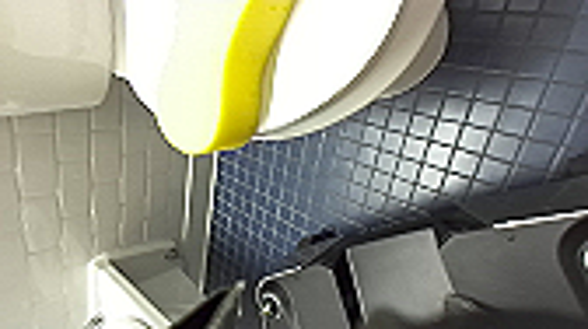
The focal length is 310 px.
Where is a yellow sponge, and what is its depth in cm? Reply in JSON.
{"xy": [215, 92], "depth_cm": 30.9}
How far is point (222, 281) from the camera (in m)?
1.247
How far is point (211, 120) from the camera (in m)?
0.318
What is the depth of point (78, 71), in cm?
49.9
